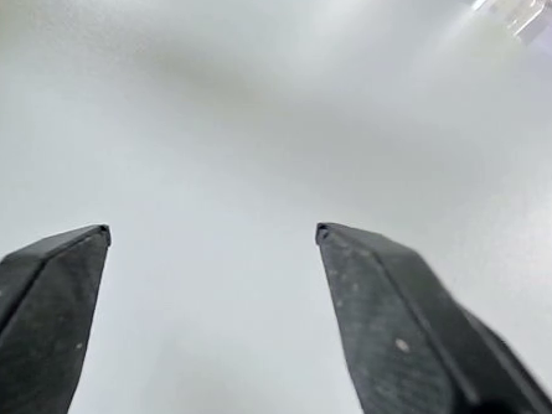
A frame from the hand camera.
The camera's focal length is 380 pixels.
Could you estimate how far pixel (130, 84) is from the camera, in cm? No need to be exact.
~15 centimetres.
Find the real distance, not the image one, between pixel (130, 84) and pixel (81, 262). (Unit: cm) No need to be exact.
~10 centimetres.
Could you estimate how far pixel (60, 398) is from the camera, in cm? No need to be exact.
~7 centimetres.
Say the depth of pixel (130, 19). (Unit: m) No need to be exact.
~0.17 metres.
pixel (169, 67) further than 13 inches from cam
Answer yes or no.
No.
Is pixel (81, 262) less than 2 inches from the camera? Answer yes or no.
No.
